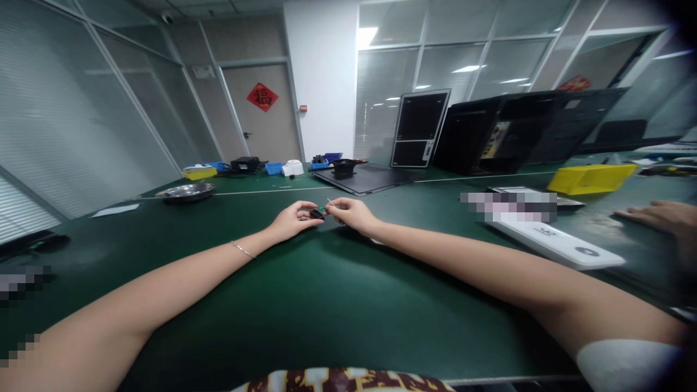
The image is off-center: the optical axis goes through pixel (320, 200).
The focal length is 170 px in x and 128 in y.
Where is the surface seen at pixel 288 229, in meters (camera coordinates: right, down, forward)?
(-0.061, 0.075, 0.331)

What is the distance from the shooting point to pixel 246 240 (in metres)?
0.298

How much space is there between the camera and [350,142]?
8.822ft

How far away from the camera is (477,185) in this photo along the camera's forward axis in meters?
0.610

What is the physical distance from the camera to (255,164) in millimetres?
1086

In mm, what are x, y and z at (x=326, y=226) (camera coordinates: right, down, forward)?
(17, 81, 394)

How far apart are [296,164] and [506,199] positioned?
0.800m

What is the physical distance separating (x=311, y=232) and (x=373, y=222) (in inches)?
5.48

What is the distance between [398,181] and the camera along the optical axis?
699 mm

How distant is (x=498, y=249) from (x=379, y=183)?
50.1cm

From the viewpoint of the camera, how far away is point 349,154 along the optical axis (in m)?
2.802

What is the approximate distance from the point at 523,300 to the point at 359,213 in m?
0.235

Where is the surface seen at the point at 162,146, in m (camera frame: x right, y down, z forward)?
(-1.801, -0.809, 1.963)

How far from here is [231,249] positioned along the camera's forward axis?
0.903 ft

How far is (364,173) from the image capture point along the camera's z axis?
819 mm

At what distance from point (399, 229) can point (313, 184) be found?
1.643 feet

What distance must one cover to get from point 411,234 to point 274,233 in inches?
9.06

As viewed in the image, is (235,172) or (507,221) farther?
(235,172)

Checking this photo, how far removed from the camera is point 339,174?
76.0 centimetres
